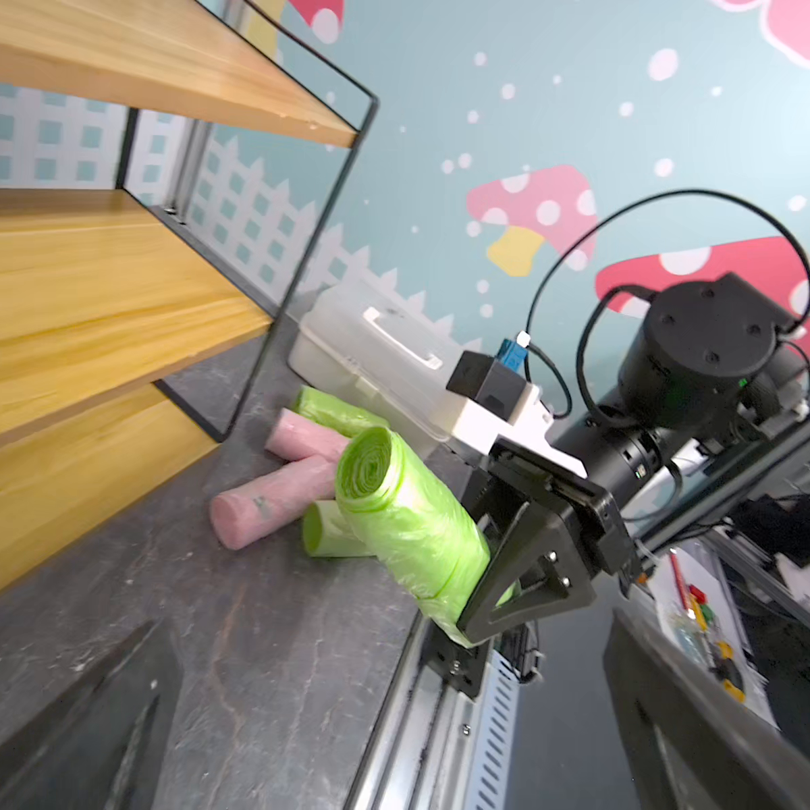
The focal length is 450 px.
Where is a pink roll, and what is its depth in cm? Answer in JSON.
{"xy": [265, 504], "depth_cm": 44.0}
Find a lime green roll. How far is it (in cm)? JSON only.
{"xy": [328, 535], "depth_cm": 46.1}
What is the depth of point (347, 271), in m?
0.807
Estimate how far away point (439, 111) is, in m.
0.664
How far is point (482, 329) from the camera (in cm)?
74.4
